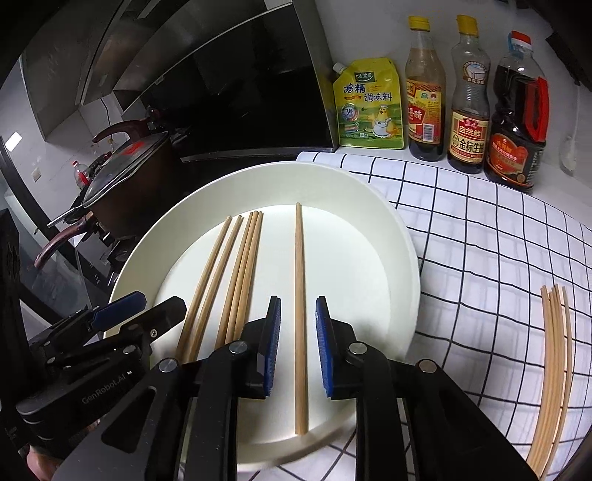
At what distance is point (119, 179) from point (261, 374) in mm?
304

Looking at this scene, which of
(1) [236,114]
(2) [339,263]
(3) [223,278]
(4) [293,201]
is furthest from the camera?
(1) [236,114]

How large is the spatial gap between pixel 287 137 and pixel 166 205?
0.27 m

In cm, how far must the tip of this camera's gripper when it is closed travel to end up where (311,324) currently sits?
5.5

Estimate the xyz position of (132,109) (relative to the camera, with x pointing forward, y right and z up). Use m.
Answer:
(0.554, -0.620, 0.537)

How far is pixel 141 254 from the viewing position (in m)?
0.23

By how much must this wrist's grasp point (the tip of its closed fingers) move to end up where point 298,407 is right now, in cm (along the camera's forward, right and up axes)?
(0.5, 0.0, -7.4)

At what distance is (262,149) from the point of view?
476 millimetres

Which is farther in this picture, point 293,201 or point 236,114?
point 236,114

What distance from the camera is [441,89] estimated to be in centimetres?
21.4

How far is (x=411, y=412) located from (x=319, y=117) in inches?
16.42

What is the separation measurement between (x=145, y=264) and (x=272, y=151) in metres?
0.35

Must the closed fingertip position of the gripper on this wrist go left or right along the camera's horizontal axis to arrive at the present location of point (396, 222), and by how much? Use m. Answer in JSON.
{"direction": "right", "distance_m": 0.068}

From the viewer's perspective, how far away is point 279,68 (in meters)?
0.30

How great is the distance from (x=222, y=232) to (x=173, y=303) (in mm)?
155

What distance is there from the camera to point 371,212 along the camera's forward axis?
18.8 centimetres

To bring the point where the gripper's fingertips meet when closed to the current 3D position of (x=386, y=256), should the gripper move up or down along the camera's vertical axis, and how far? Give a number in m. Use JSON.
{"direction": "up", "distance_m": 0.033}

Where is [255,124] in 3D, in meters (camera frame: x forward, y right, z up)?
(0.429, -0.090, 0.275)

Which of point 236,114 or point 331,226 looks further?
point 236,114

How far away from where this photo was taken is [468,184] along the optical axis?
0.23m

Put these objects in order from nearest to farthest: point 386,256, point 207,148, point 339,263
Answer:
point 386,256, point 339,263, point 207,148

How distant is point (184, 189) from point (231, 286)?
0.20 metres

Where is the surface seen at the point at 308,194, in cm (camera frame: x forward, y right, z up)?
(25.5, 1.2, 6.7)

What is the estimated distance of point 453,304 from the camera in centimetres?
17.4

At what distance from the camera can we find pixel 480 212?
21.9cm

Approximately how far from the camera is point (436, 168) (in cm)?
25.9

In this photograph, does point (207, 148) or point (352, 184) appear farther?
point (207, 148)
